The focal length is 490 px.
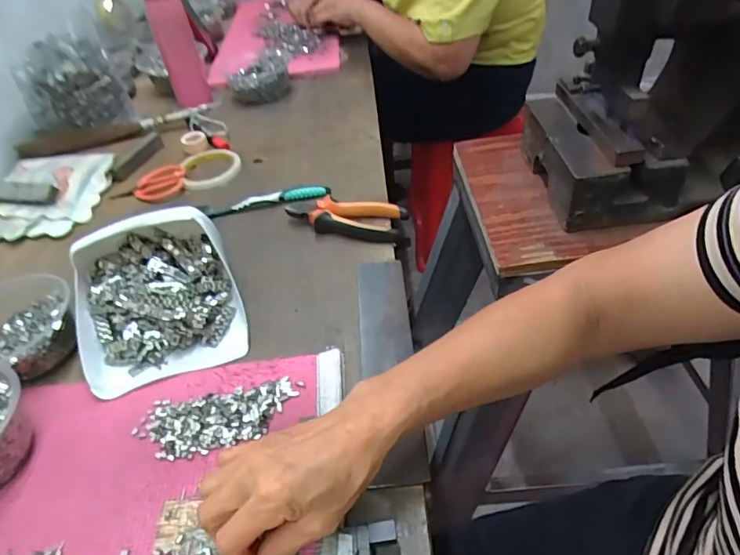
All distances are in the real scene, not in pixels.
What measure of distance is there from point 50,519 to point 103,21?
3.585 ft

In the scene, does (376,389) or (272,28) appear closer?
(376,389)

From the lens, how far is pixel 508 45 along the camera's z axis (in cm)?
111.9

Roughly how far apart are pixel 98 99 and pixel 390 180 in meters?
1.180

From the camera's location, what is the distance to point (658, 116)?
1.805ft

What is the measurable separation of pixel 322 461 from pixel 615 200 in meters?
0.465

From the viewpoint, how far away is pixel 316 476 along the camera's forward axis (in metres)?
0.305

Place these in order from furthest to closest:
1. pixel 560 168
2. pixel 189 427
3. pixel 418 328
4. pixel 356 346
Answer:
pixel 418 328, pixel 560 168, pixel 356 346, pixel 189 427

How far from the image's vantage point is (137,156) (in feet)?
2.601

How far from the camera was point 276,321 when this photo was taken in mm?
510

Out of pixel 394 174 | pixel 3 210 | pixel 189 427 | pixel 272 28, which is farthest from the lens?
pixel 394 174

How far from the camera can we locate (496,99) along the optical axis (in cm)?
136.3

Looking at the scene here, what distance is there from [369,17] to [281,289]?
747mm

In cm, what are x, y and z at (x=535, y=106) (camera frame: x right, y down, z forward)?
(23.0, -23.8, 68.7)

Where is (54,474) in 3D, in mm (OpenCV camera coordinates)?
(-257, 160, 402)

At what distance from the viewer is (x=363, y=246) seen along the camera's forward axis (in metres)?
0.579

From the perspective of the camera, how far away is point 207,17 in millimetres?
1227

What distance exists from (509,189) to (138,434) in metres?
0.541

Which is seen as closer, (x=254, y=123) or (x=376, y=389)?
(x=376, y=389)

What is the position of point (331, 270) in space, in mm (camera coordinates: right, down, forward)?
(-44, -8, 563)

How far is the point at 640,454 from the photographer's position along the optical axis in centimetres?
106.3

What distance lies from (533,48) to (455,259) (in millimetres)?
572
